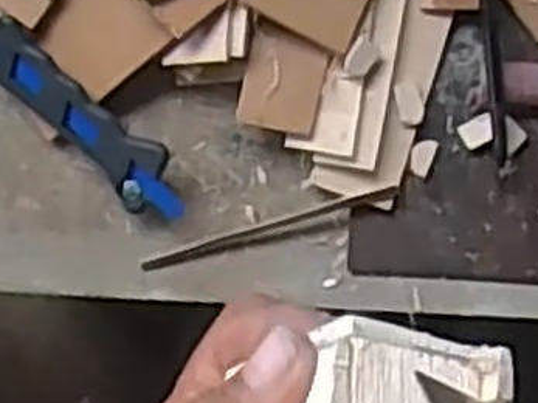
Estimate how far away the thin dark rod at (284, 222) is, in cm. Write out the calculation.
Opposite edges: (140, 267), (399, 189)
Real size ≈ 14.6 cm
Size in the image = √((399 - 140)² + (267 - 189)²) = 270 px
Focal length ≈ 1120 px
Distance = focal length · real size / size in the image = 1120 · 14.6 / 270 = 60.6 cm
